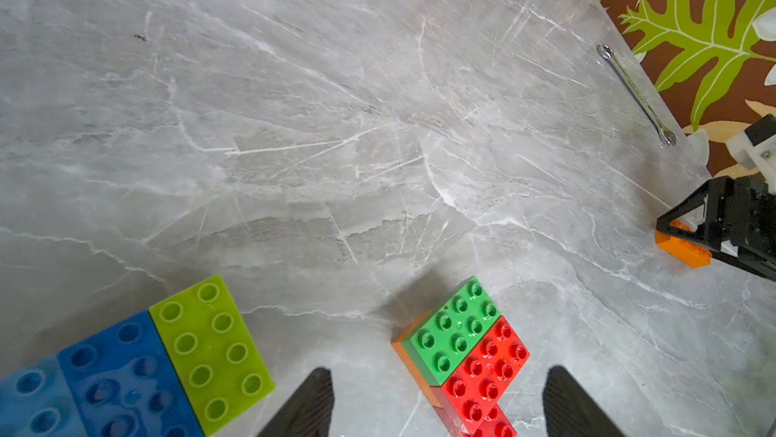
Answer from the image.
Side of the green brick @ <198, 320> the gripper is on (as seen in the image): right
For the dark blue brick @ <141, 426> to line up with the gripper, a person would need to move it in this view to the right.
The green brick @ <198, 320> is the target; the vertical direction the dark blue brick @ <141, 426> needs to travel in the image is up.
